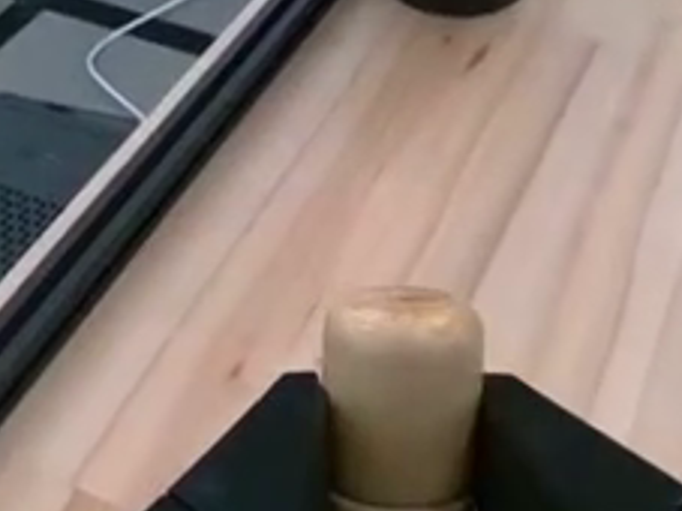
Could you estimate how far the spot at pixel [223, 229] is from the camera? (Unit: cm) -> 40.7 cm.
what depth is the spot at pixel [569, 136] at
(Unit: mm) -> The spot at pixel [569, 136] sits about 450 mm away.
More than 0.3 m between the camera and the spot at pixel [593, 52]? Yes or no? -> yes
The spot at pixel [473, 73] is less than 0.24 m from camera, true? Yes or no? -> no
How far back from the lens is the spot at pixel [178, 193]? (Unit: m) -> Depth: 0.416 m.
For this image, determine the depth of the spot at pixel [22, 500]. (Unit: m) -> Its depth is about 0.323 m.
